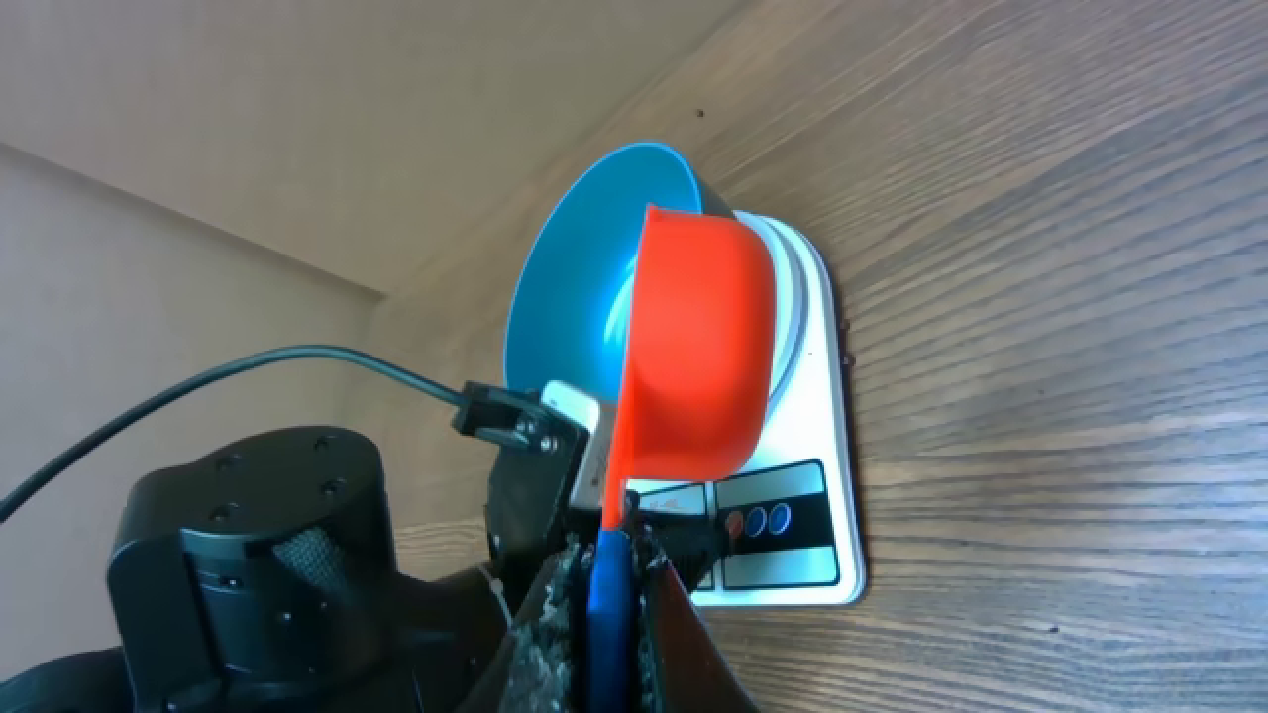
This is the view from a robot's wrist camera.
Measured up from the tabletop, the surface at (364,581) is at 205 millimetres.
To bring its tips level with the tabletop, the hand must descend 210 millimetres.
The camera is 275 millimetres above the tabletop.
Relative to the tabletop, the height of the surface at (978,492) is 0 millimetres.
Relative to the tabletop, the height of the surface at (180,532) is 253 millimetres.
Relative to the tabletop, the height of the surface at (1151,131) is 0 millimetres.
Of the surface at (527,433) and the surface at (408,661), the surface at (527,433) is lower.
